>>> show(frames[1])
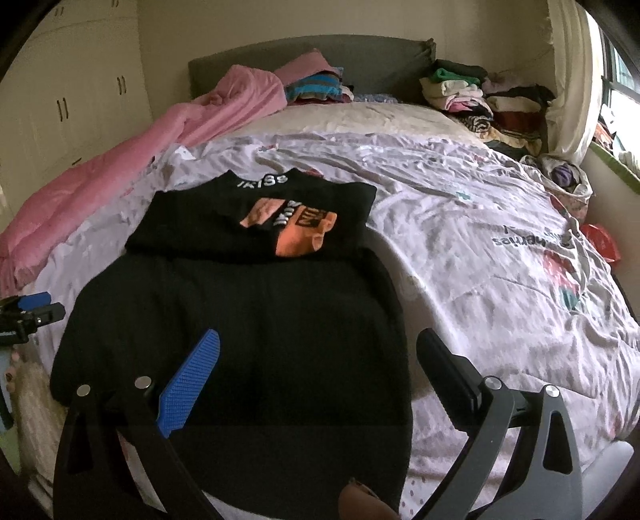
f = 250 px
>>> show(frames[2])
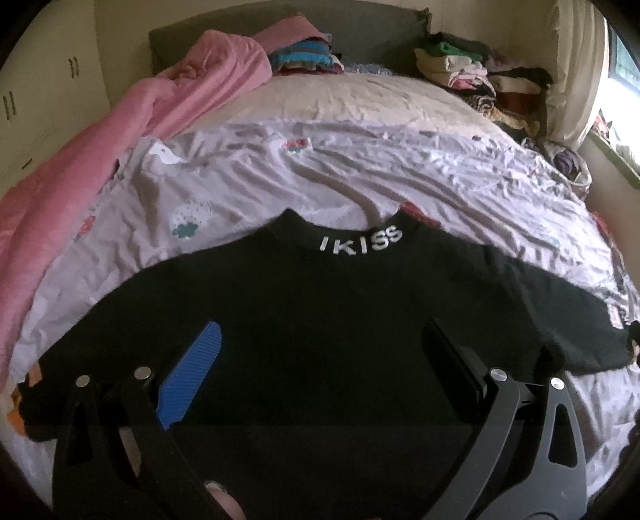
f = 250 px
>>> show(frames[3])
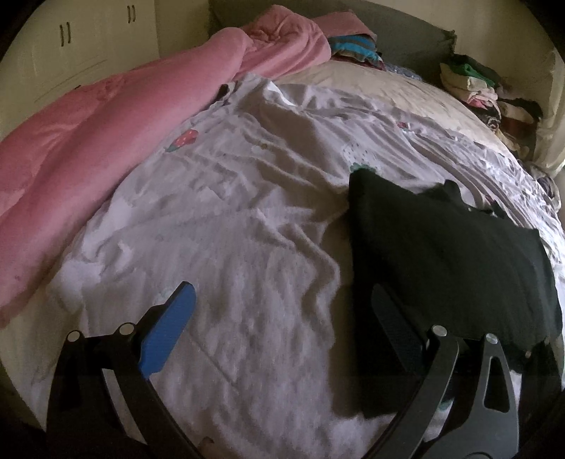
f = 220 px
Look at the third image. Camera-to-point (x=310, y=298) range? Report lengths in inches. about 6.4 in
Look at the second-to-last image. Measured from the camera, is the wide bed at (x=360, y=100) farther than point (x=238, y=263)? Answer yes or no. yes
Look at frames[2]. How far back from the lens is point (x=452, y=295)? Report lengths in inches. about 8.3 in
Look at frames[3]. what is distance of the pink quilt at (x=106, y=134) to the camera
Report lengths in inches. about 8.3 in
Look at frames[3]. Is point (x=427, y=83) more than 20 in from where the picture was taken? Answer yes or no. yes
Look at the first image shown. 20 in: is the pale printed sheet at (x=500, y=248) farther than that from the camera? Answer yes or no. no
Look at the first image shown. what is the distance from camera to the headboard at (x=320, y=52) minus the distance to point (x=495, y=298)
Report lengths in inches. about 47.5 in
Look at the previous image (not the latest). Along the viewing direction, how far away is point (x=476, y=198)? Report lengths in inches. about 13.1 in
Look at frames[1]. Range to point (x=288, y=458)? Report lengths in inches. about 5.0 in
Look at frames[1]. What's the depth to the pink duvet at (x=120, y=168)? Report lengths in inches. about 21.0 in
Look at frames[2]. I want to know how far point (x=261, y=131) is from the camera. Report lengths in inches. about 18.6 in
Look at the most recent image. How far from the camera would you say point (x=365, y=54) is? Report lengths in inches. about 40.7 in
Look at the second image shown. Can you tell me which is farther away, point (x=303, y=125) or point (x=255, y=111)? point (x=255, y=111)
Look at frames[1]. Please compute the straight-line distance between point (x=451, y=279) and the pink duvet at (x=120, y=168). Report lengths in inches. about 34.2 in
